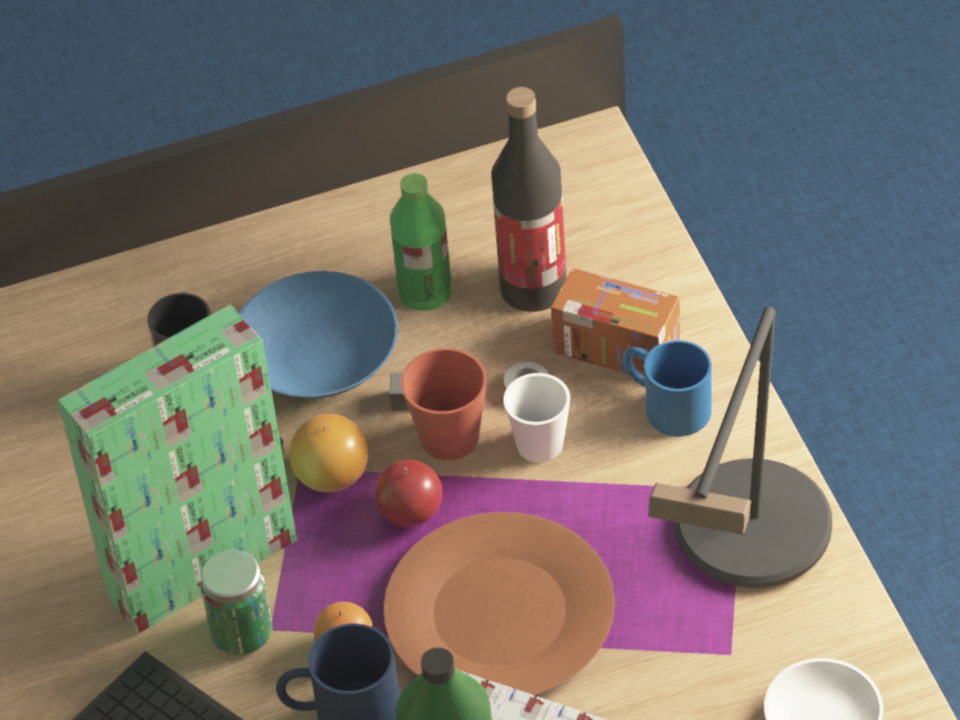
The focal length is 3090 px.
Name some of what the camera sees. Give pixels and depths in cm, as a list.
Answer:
- jar (235, 602): 311.4 cm
- box (179, 464): 307.2 cm

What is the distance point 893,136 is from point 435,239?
1.65 metres

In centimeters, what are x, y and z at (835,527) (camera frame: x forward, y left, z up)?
(324.8, -37.3, -17.6)

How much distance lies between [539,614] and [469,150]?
679 mm

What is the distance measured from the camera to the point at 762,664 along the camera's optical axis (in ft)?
10.30

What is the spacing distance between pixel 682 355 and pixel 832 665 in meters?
0.41

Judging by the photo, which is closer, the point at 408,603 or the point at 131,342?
the point at 408,603

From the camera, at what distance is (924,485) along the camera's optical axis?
173.99 inches

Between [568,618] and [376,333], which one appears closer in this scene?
[568,618]

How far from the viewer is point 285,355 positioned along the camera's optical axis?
344.1 cm

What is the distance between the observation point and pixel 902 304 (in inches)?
182.78

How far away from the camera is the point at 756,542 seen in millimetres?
3218

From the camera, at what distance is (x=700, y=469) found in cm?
330.8

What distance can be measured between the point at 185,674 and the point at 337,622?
0.17 m

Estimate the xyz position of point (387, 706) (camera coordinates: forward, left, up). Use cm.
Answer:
(307.1, 9.2, -34.4)

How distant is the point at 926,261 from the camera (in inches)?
184.86

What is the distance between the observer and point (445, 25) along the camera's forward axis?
5092 mm

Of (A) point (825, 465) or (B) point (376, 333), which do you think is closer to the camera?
(B) point (376, 333)
